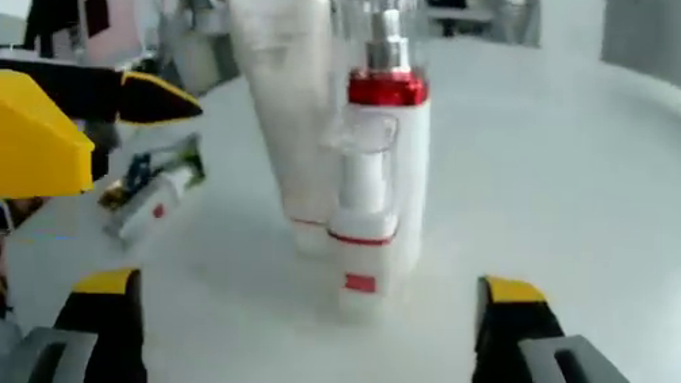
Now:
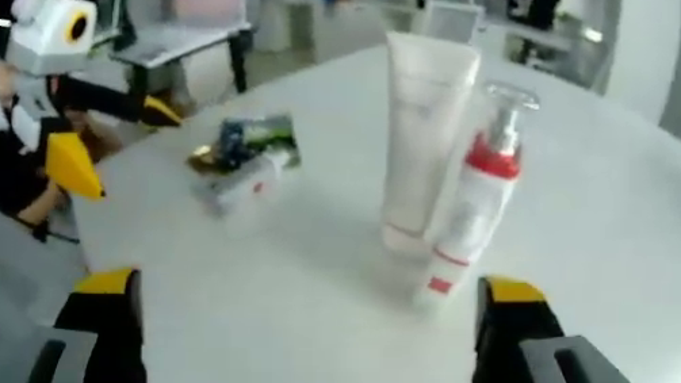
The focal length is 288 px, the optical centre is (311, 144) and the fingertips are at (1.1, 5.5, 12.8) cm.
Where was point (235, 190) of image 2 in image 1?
[135, 218]
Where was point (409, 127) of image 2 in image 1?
[270, 82]
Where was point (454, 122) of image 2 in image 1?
[318, 57]
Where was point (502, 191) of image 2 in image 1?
[411, 128]
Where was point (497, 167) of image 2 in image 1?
[391, 94]
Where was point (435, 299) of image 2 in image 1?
[366, 303]
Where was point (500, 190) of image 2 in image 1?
[405, 126]
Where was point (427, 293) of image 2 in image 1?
[350, 296]
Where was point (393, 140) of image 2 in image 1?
[260, 109]
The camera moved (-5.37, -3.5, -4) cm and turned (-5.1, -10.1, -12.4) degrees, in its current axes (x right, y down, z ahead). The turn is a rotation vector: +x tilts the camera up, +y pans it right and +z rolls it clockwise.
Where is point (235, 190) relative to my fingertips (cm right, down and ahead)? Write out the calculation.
Same point in image 1: (135, 218)
Lens distortion: too large to triangulate
Depth by eye: about 29.8 cm
Right of the camera: about -8.1 cm
Down from the camera: about 4.9 cm
From the fingertips = (right, down, depth) - fingertips = (-8.1, 4.9, 29.8) - (1.1, 5.5, 12.8) = (-9.2, -0.6, 17.0) cm
Would the fingertips close on that exact spot? no
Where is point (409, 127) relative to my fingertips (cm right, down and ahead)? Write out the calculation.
Same point in image 1: (270, 82)
Lens distortion: small
Corrected for the turn = (270, 82) rotated by (5.1, 10.1, 12.4) degrees = (338, 53)
Disparity in y = 53 - 127 = -74 px
Pixels from centre = 53 - 144 = -91 px
Depth = (focal length * move down - pixels from centre * move ahead) / disparity = (288 * (-3.5) - (-91) * (-4)) / (-74) = (-1008 - 364) / (-74) = -1372 / (-74) = 18.5 cm
Right of the camera: about 6.6 cm
Down from the camera: about -1.1 cm
From the fingertips = (right, down, depth) - fingertips = (6.6, -1.1, 18.5) - (1.1, 5.5, 12.8) = (5.5, -6.6, 5.7) cm
Would the fingertips close on that exact spot? no
